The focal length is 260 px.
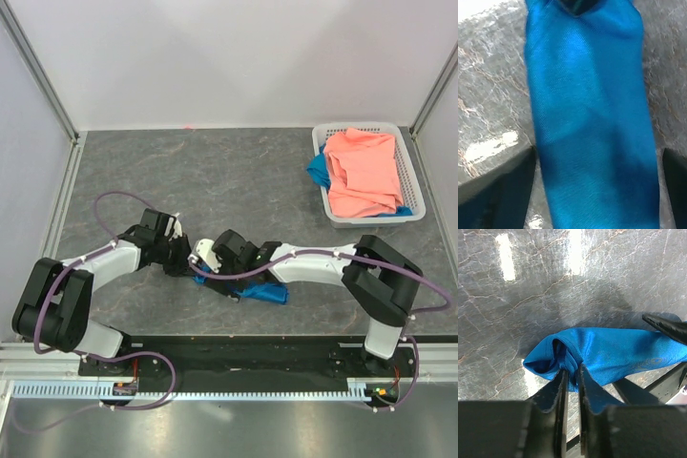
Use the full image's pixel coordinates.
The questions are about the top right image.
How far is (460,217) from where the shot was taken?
74 millimetres

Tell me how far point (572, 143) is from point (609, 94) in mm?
28

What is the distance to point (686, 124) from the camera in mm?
150

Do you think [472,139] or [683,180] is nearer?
[683,180]

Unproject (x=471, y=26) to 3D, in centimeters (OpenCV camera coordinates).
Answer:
(-5.0, -4.4, 13.8)

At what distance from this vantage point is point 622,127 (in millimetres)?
120

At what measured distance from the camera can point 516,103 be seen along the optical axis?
149mm

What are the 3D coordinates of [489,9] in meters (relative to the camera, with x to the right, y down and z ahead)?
(-0.041, -0.052, 0.135)

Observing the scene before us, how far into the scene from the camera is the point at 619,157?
0.395 ft

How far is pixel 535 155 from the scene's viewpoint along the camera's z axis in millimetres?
155

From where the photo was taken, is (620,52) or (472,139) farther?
(472,139)

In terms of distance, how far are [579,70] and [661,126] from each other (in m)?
0.067

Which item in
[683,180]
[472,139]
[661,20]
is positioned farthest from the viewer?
[472,139]

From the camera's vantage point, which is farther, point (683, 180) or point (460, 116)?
point (460, 116)

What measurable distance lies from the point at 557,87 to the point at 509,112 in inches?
1.73

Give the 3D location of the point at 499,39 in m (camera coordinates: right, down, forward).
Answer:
(-0.037, -0.039, 0.139)

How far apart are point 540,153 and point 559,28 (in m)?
0.059

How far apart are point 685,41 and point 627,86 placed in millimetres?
47

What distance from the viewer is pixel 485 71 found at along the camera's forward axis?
14.4 centimetres

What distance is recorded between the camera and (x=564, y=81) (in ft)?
0.384

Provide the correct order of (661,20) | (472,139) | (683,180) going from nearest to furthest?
(683,180) → (661,20) → (472,139)

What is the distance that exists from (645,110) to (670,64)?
0.033m

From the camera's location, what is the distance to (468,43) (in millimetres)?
140
